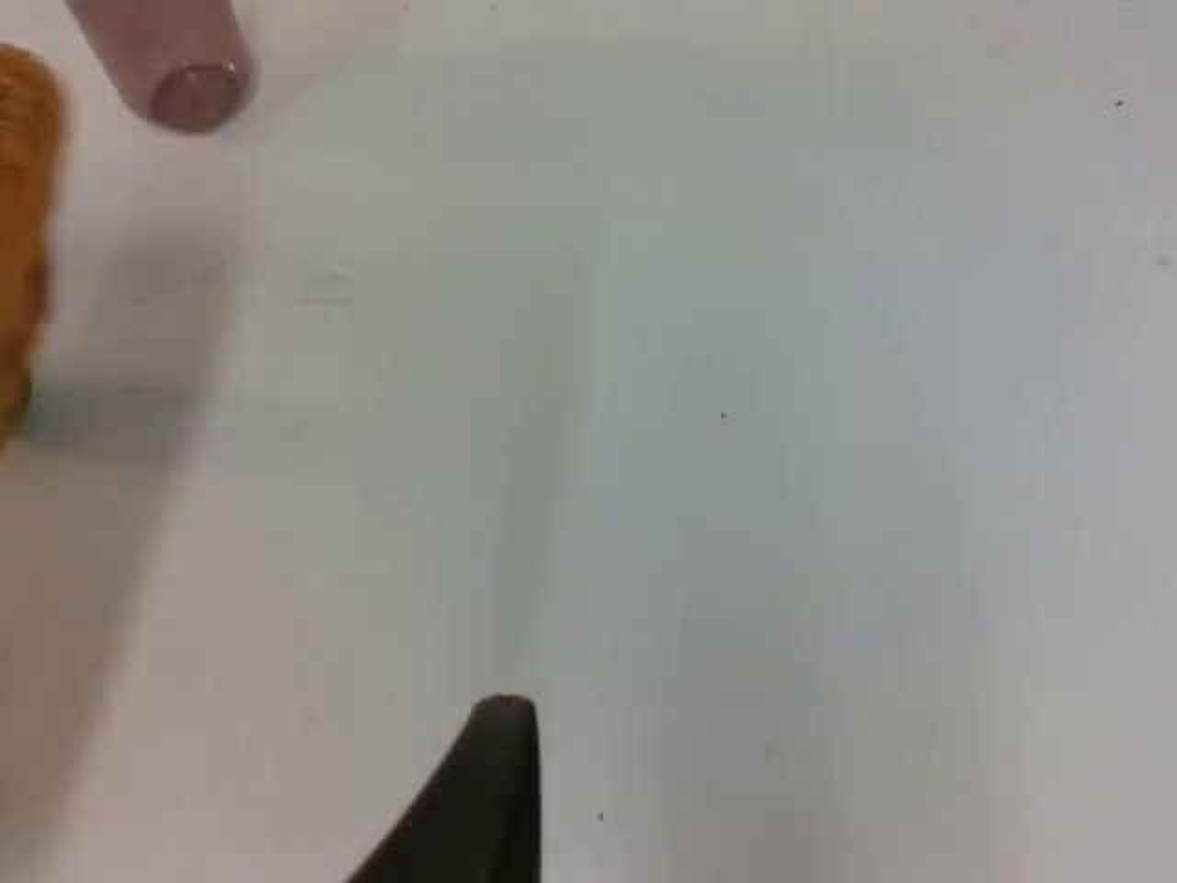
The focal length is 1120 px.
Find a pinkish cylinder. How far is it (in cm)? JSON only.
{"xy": [177, 63], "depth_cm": 51.2}
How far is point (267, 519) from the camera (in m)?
0.451
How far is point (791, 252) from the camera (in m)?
0.506
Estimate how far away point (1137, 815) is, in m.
0.391
